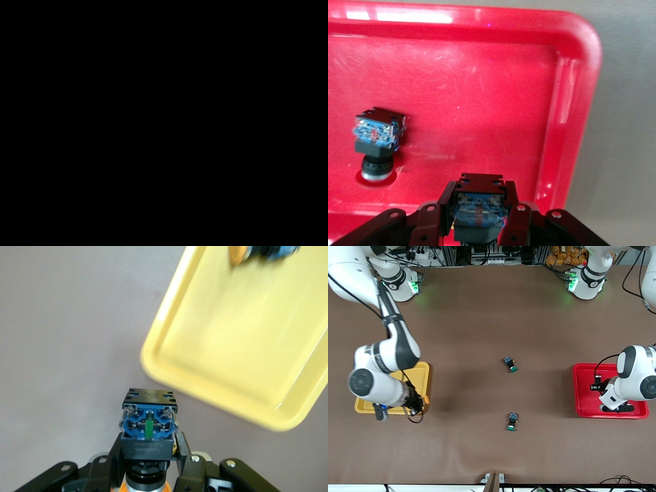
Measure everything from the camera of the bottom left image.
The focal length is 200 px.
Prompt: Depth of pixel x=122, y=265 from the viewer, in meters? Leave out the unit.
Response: 0.270

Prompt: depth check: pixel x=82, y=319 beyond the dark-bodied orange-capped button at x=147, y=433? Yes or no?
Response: Yes.

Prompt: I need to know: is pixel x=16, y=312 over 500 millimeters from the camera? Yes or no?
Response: No.

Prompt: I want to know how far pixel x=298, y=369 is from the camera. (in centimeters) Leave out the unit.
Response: 30.8

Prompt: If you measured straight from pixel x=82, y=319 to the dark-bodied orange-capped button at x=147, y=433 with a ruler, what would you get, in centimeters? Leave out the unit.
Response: 22.5

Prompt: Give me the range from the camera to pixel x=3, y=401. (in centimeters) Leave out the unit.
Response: 30.9

